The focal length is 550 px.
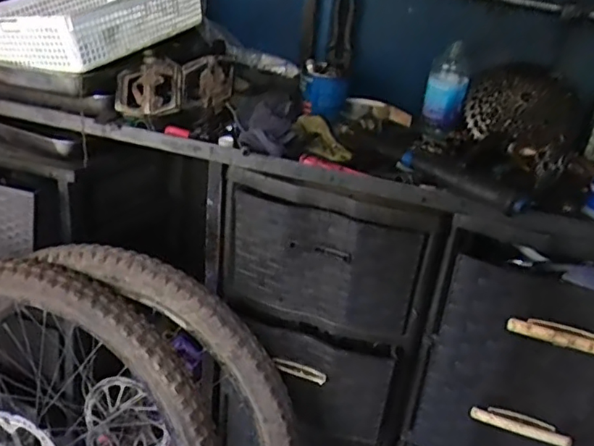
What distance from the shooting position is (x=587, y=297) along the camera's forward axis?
2.119 ft

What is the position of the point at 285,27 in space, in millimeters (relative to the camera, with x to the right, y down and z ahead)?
(-24, -413, 1164)

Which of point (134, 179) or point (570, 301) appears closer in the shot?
point (570, 301)

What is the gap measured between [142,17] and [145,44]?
0.137 feet

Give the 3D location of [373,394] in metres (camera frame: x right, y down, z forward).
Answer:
(0.126, 0.283, 0.909)

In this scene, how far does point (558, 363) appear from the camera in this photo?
0.699m

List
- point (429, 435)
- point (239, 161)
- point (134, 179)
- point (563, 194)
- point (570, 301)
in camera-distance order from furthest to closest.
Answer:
1. point (134, 179)
2. point (429, 435)
3. point (239, 161)
4. point (563, 194)
5. point (570, 301)

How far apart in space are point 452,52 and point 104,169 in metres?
0.881

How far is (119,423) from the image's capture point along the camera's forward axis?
963 mm

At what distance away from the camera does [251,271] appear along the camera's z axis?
91.6 cm

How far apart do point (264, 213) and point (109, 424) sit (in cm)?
46.8

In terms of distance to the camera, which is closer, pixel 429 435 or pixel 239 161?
pixel 239 161

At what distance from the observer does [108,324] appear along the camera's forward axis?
82.0cm

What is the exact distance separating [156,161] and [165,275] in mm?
576

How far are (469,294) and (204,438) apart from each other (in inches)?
17.52

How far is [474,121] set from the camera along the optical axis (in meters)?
1.054

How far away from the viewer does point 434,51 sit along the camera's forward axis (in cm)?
106.7

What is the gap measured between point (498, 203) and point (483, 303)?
130 mm

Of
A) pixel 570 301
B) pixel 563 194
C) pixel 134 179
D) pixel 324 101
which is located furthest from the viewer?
pixel 134 179

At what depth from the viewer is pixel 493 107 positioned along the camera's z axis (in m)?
1.024

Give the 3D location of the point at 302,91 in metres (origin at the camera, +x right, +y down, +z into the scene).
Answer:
(0.010, -0.253, 1.063)

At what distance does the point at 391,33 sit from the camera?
3.626 ft
